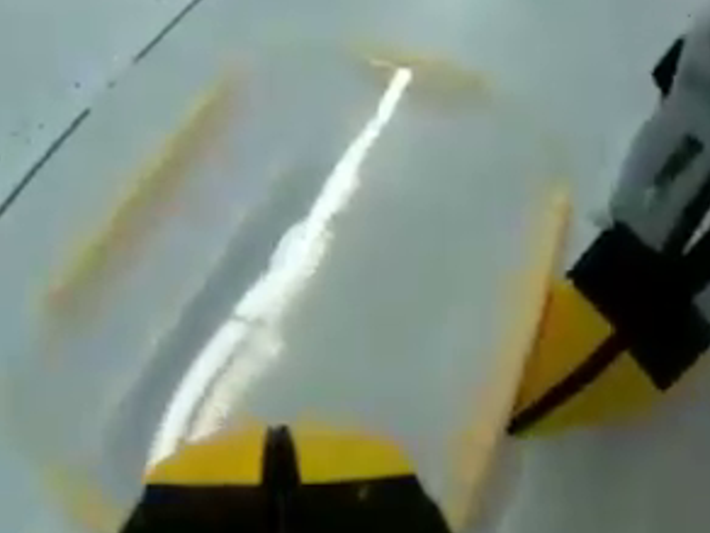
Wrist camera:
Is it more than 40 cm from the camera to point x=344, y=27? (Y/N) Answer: N
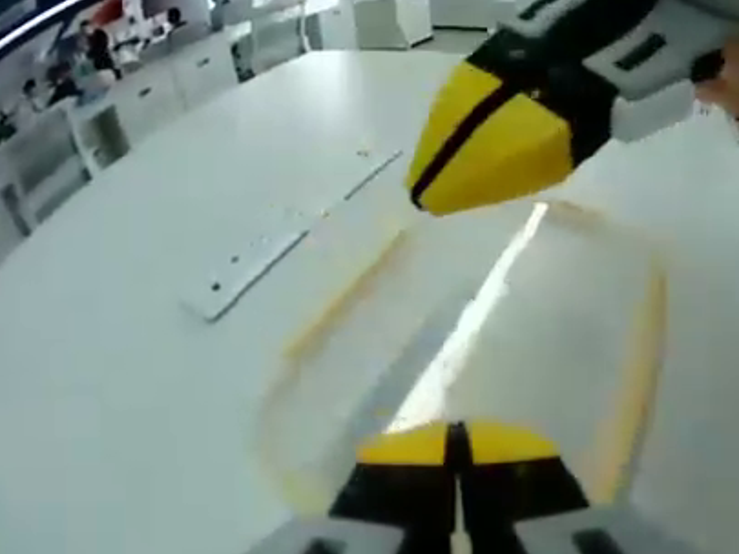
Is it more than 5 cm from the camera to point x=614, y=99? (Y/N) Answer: Y
